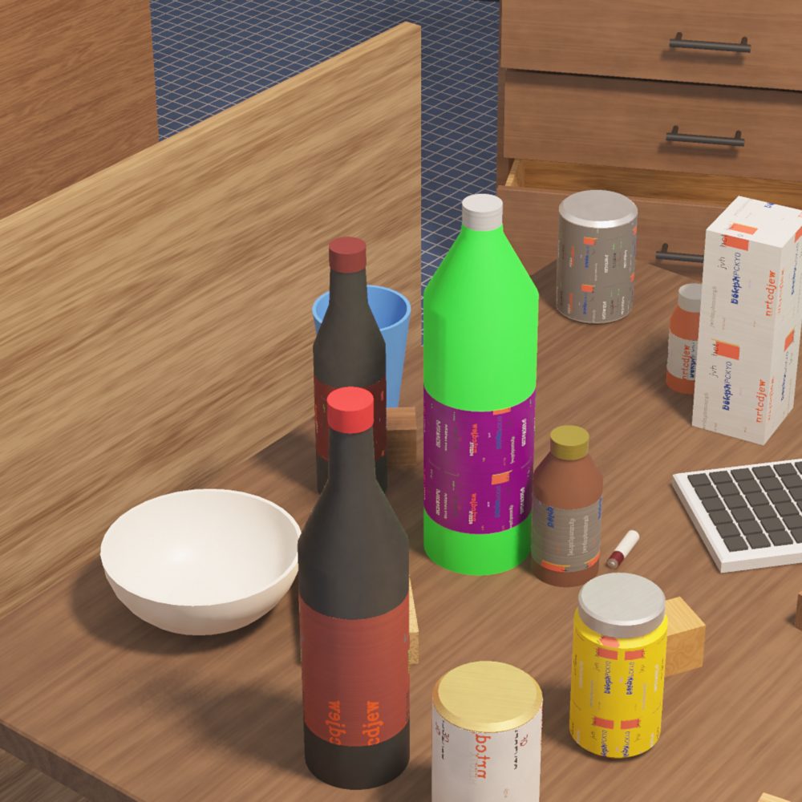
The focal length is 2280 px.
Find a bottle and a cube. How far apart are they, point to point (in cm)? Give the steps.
Bottle: at (349, 352), depth ≈ 184.4 cm
Cube: at (401, 436), depth ≈ 195.5 cm
Offset across the image ≈ 8.1 cm
Depth offset = 195.5 - 184.4 = 11.1 cm
Straight-line distance = √(offset across the image² + depth offset²) = √(8.1² + 11.1²) = 13.7 cm
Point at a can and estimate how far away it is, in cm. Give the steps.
Position in the image: (596, 257)
Opposite edges: (594, 324), (598, 190)
Size in pixels = √((598 - 594)² + (324 - 190)²) = 134 px
Physical size ≈ 12.7 cm
Distance = focal length · physical size / size in pixels = 2280 · 12.7 / 134 = 216.1 cm
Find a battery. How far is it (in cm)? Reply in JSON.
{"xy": [622, 549], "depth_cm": 184.5}
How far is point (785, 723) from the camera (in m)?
1.674
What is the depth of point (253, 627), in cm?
177.6
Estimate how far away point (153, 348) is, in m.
2.179
